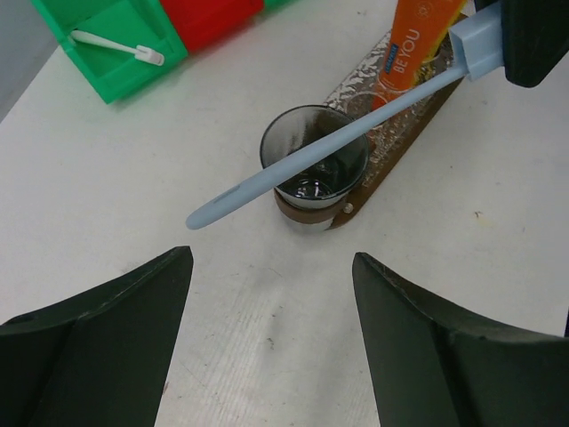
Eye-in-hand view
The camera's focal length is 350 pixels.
Q1. If I'm looking through this camera, how far away is the red bin located at [209, 18], in m? Number only.
A1. 0.430

Q2. For this image, determine the depth of the white toothbrush located at [116, 43]. I need it in m. Number only.
A2. 0.431

Q3. Where along the depth axis is pixel [425, 154], counting from the camera, in m? Number only.
A3. 0.409

Q4. If I'm looking through this camera, how far away is pixel [65, 321], in m? Number only.
A4. 0.072

Q5. Check whether pixel [55, 286] lies at a greater depth than pixel [445, 407]. (yes/no)
A5. yes

Q6. How far is the white toothbrush located at [116, 43] to the red bin located at [209, 18], in m? Number only.
A6. 0.121

